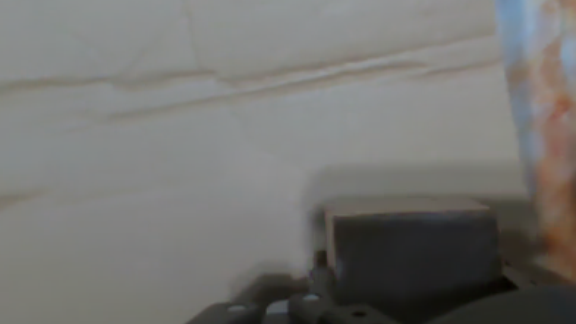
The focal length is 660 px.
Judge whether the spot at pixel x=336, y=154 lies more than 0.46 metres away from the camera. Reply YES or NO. NO.
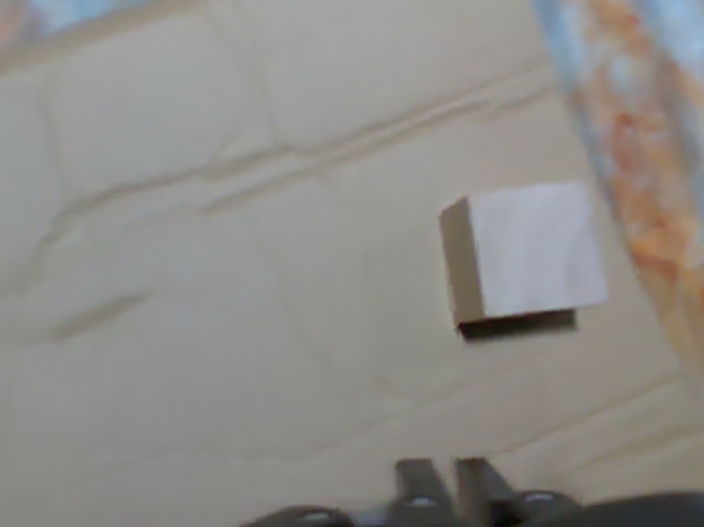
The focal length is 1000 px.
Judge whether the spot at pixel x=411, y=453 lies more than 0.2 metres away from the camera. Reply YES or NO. YES.
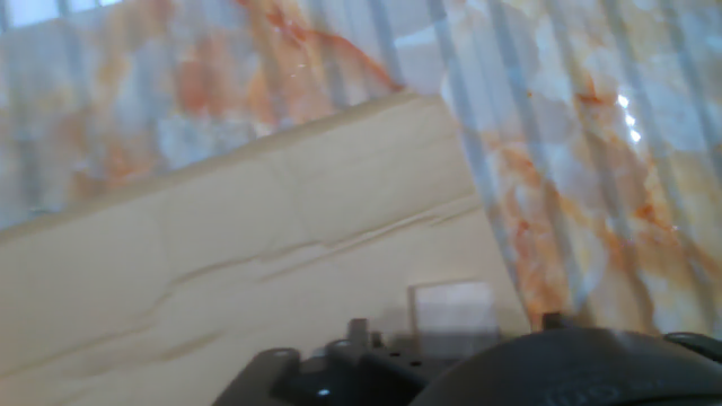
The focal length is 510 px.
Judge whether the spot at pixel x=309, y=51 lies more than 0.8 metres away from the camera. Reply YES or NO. NO.
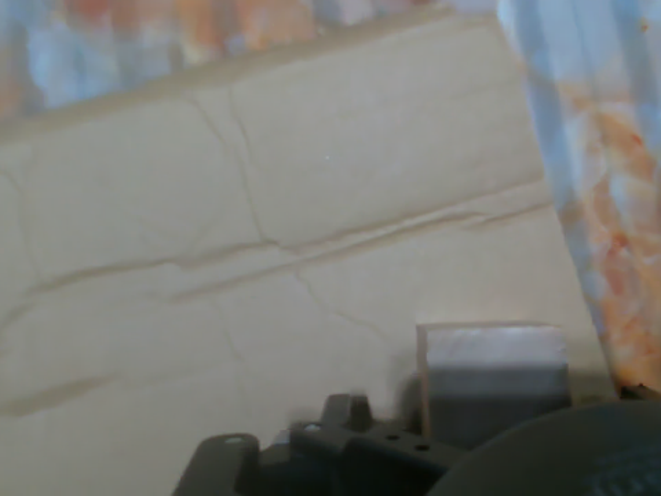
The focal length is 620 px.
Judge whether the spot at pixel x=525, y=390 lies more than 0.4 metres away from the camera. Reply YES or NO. NO.
